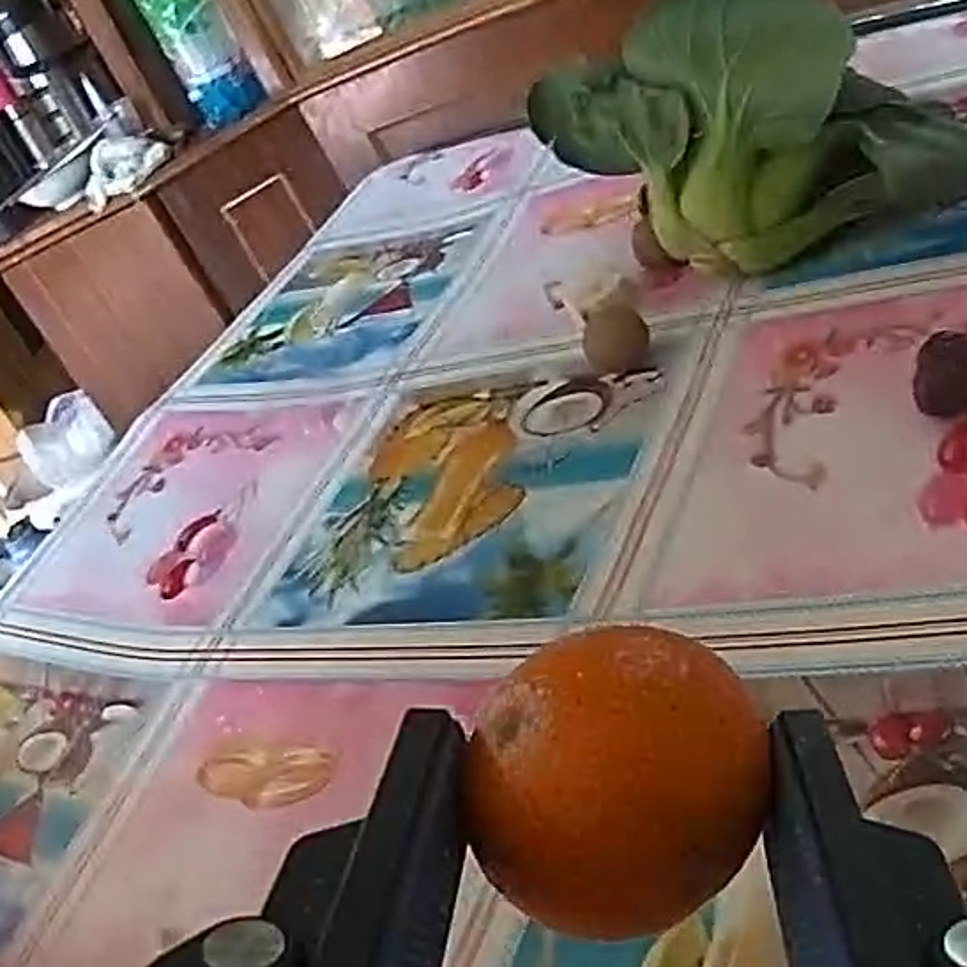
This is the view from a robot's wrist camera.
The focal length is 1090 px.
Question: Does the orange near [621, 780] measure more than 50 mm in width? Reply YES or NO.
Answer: NO

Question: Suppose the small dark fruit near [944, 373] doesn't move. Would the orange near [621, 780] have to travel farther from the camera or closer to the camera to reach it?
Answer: farther

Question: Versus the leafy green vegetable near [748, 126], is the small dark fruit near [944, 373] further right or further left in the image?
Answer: right

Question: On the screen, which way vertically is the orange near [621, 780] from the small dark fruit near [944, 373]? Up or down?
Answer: down

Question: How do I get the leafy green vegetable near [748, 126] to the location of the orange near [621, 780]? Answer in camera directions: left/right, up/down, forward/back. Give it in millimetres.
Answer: left 43 mm / down 138 mm / back 237 mm

